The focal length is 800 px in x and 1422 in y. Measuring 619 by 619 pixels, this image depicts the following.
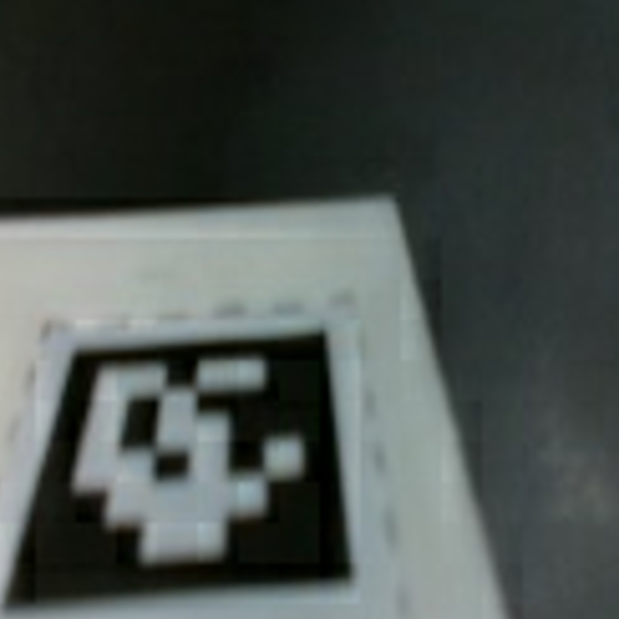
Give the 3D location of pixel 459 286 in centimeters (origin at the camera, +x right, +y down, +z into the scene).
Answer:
(2.4, -0.2, 12.8)

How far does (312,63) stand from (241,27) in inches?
0.43

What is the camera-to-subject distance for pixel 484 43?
0.120 m

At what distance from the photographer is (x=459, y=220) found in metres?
0.125

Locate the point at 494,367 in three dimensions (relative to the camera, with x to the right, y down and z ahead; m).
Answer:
(0.030, 0.005, 0.131)

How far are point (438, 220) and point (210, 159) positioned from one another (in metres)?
0.036

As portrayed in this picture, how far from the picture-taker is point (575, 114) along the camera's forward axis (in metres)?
0.122

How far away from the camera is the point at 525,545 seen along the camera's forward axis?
0.138 metres

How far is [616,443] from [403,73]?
5.1cm

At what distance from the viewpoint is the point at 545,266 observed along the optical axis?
0.127 m

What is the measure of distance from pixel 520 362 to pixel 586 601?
2.9 centimetres

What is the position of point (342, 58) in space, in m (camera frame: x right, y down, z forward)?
(0.005, -0.021, 0.120)

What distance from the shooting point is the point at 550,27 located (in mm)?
120

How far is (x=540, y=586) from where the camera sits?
0.139 metres

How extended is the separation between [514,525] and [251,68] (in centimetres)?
6.2

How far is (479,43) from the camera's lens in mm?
120

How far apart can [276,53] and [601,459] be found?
66 millimetres

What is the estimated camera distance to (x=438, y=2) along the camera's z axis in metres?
0.119
